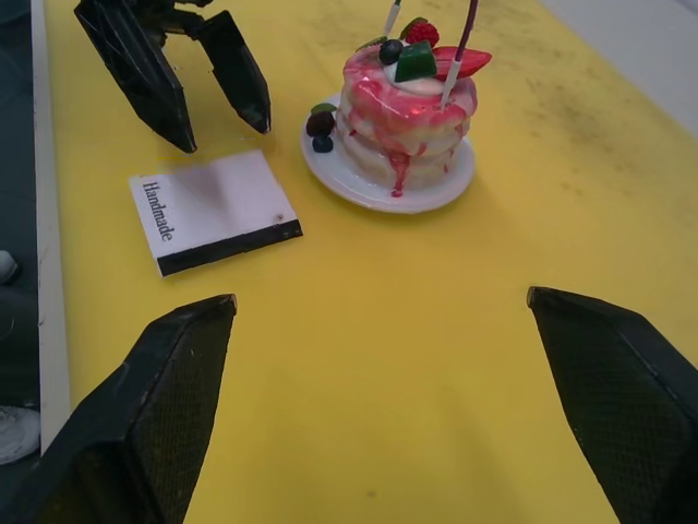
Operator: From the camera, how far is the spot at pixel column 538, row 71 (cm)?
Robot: Approximately 40.0 cm
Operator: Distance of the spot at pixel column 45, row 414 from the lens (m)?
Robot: Approximately 0.185 m
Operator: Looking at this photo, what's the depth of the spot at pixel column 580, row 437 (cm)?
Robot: Approximately 8.1 cm
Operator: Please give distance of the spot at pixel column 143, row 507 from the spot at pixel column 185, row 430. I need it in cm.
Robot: Approximately 1.3 cm
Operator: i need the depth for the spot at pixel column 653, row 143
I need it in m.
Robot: Approximately 0.360 m
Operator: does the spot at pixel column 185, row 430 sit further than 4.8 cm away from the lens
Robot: Yes
